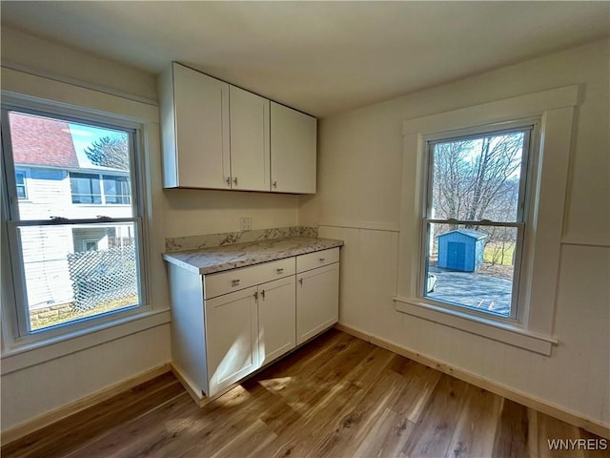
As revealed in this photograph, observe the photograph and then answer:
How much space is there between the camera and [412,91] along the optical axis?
6.64 feet

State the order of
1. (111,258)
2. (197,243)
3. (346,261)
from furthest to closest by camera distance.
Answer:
(346,261) → (197,243) → (111,258)

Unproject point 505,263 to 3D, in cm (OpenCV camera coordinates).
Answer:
(141, 24, 179)

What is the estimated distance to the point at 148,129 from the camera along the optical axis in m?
1.80

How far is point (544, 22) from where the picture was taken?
1257 millimetres

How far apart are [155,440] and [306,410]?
88cm

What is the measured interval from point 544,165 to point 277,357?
2.25m

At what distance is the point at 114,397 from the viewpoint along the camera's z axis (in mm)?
1744

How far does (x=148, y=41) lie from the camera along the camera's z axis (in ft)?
4.66

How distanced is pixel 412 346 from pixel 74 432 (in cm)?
239

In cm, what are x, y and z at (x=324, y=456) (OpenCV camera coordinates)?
(10, 121, 136)

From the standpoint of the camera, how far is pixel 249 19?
4.11ft

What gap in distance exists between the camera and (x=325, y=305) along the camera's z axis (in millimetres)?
2479

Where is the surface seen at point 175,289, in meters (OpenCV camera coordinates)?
(-0.95, 0.45, 1.88)

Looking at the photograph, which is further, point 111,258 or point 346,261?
point 346,261

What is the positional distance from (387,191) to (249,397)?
1935mm

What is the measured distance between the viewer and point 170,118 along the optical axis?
1.71 meters

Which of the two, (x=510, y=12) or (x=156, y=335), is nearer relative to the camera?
(x=510, y=12)

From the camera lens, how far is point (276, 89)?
200 cm

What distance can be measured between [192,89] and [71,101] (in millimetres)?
679

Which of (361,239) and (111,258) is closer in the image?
(111,258)

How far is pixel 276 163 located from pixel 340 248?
105 centimetres

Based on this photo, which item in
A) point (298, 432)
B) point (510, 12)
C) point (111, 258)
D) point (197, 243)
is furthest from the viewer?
point (197, 243)
